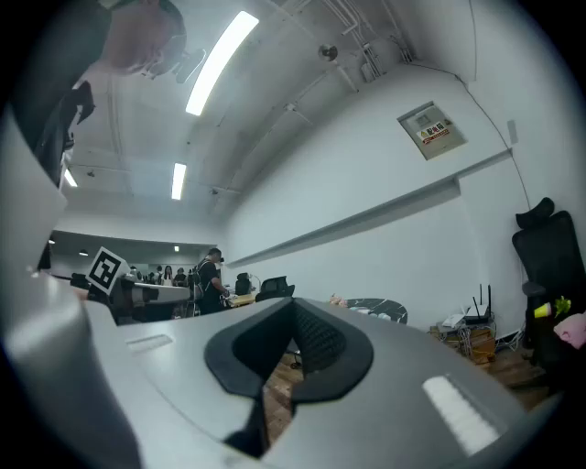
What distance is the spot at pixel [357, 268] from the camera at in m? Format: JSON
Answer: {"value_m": 1.36}
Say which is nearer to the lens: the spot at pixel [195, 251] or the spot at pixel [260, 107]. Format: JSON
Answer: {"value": "spot at pixel [260, 107]"}
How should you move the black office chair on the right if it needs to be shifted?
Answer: Hold it by its frame or backrest and push it slowly, making sure the items on it don't fall and it doesn't snag nearby cables.
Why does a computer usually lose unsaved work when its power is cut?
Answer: Unsaved work is usually held in RAM, which loses its contents without power.
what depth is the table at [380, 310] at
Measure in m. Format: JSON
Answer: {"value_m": 0.70}
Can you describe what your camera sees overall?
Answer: I see a large indoor room with white walls, exposed pipes and long bright ceiling lights. My gripper fills the foreground, with a person in dark clothes and some work furniture further back. On the right there is a black office chair near a device with antennas and some tangled cables.
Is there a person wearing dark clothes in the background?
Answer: Yes, there is.
